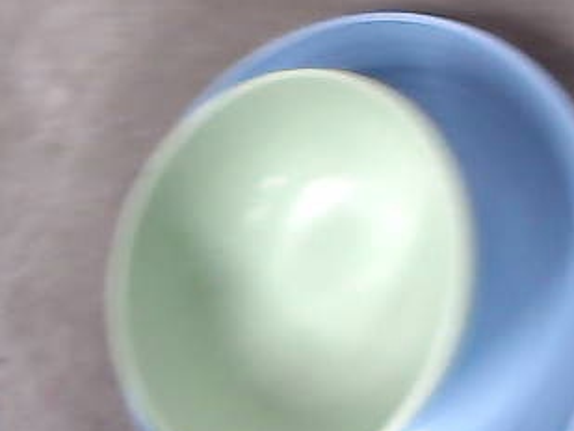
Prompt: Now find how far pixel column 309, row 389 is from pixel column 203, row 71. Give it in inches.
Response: 6 inches

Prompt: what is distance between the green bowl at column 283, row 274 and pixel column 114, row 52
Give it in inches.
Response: 6 inches

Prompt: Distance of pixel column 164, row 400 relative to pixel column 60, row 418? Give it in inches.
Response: 5 inches

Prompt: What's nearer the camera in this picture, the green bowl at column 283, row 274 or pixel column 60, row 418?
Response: the green bowl at column 283, row 274

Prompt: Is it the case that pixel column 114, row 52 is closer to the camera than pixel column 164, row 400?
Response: no

